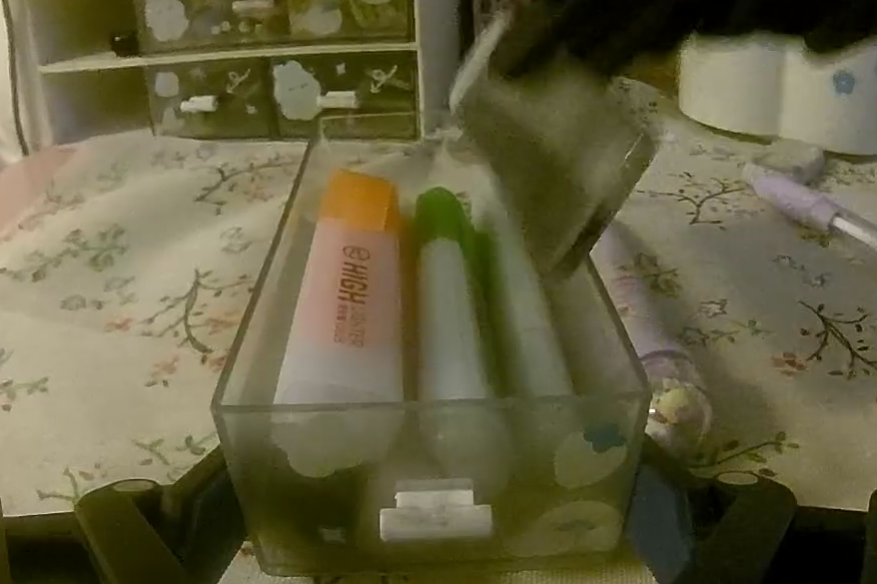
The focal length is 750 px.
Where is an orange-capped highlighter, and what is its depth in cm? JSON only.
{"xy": [344, 348], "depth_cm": 14.2}
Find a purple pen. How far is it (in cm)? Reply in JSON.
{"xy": [810, 209], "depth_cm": 25.7}
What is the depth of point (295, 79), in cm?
34.1
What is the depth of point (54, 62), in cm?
36.4
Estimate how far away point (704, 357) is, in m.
0.19
